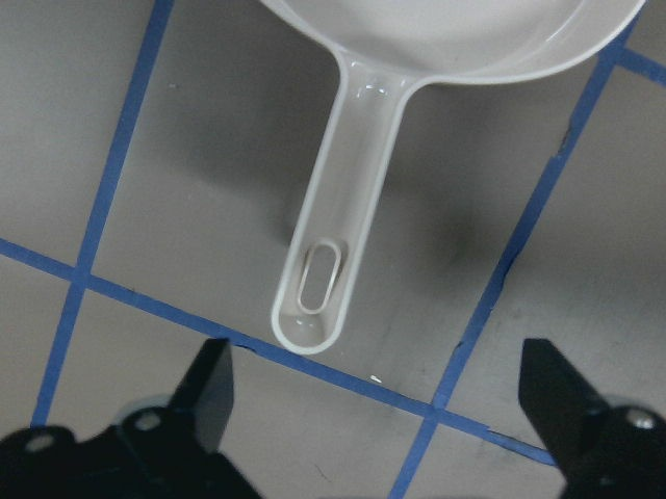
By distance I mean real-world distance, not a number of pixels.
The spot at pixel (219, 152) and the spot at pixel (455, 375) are 20 cm apart.
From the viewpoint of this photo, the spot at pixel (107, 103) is 28 cm away.
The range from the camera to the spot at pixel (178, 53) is 28 cm.
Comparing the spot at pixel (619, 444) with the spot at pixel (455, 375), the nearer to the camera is the spot at pixel (619, 444).
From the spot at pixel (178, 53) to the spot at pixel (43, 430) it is 24 cm.
